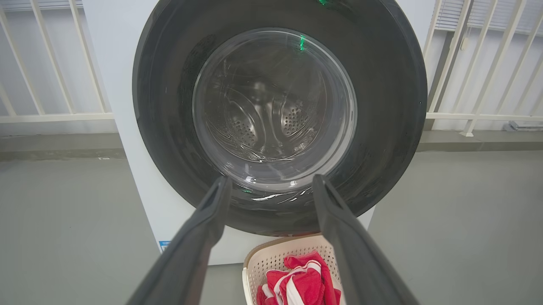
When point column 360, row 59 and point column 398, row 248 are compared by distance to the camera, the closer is point column 360, row 59.
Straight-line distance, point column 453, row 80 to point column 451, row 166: 53 cm.
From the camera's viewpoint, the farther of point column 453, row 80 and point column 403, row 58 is point column 453, row 80.
